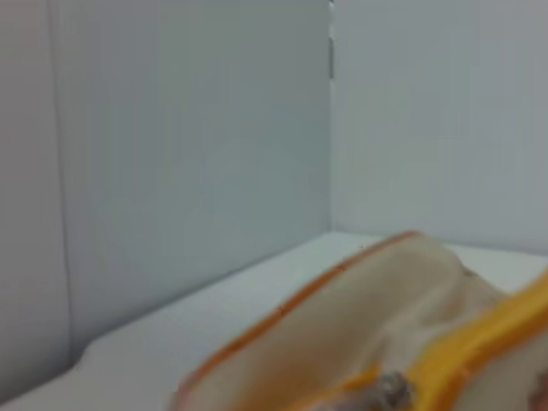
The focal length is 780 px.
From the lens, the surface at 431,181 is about 936 millimeters away.
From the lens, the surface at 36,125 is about 594 millimeters away.
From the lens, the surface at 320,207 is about 997 millimeters away.
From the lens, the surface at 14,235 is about 588 millimeters away.
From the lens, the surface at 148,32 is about 694 millimeters away.
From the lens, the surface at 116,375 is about 595 millimeters away.
